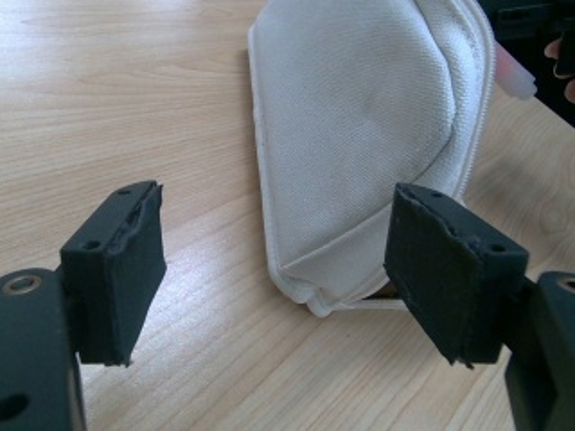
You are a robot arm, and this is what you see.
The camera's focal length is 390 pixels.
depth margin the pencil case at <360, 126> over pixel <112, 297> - 0.066 metres
